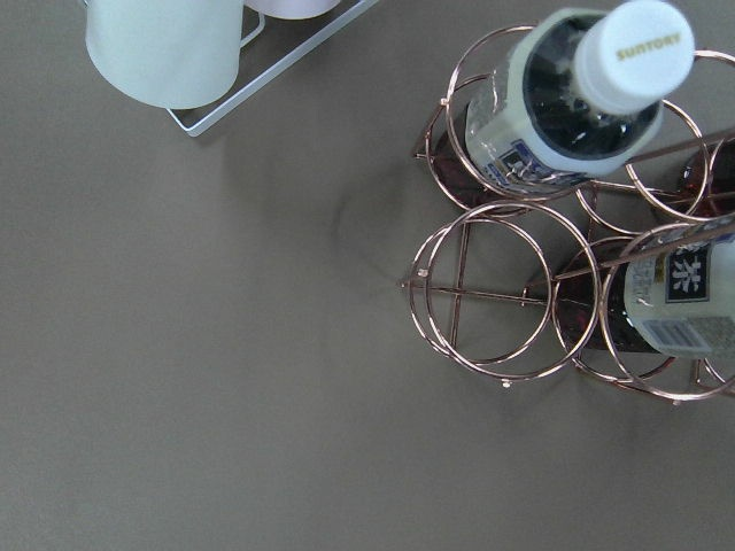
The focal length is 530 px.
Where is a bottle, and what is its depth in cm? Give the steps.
Location: (570, 108)
Opposite edges: (525, 37), (638, 149)
Apparent size = √((638 - 525)² + (149 - 37)²) = 159 px
True size ≈ 6.2 cm
Distance from the camera = focal length × true size / apparent size = 530 × 6.2 / 159 = 20.7 cm
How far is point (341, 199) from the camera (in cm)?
36.8
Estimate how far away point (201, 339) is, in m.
0.36
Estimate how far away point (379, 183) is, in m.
0.37
